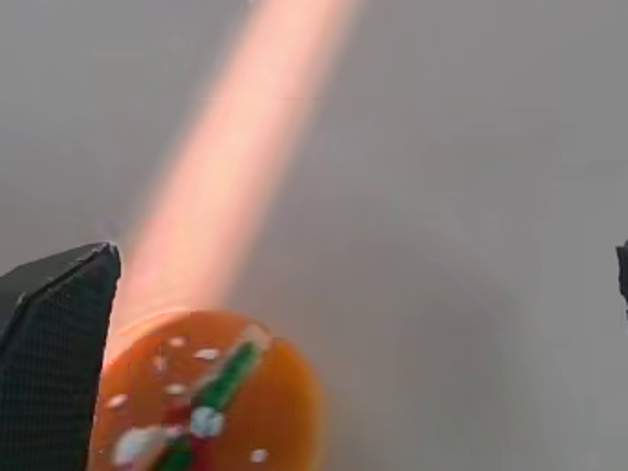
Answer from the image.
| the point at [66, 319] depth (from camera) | 8 cm |
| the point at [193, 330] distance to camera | 14 cm |
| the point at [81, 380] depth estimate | 9 cm |
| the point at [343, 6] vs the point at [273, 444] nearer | the point at [273, 444] |
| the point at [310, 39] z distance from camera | 17 cm |
